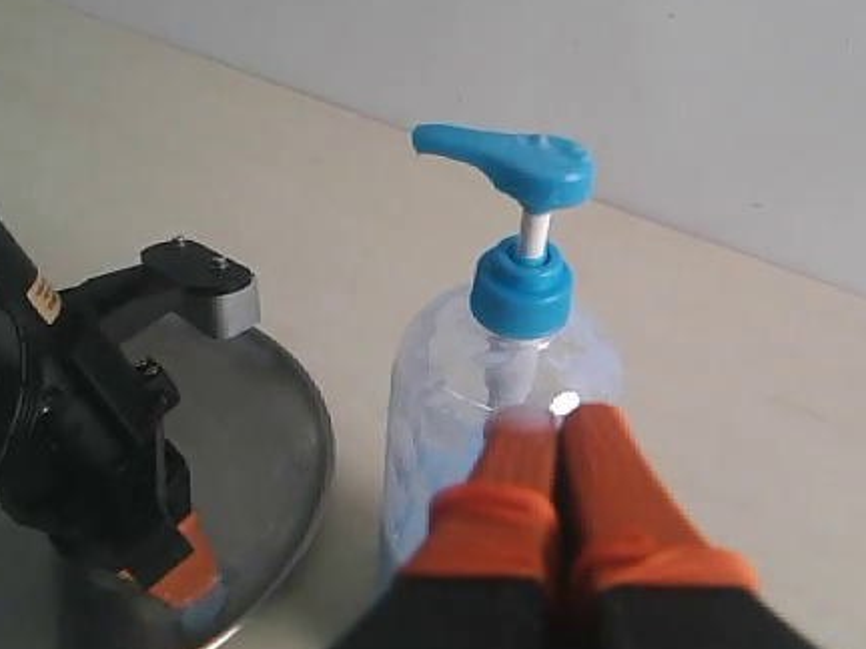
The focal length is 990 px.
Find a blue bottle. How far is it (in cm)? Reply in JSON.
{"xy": [502, 341], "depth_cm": 34.6}
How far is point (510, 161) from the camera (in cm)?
31.4
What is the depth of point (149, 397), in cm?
37.9
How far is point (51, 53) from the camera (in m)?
0.85
